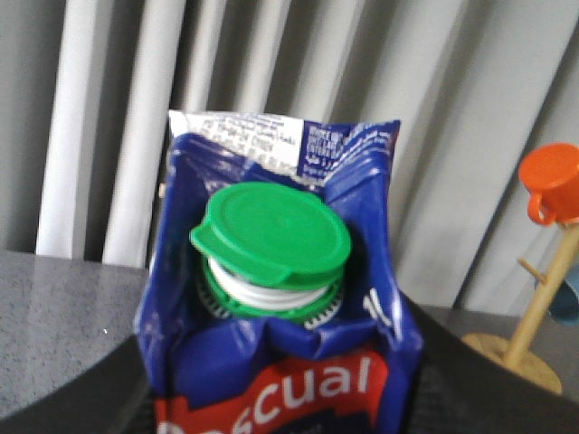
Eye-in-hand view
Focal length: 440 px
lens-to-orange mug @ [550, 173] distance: 494 mm
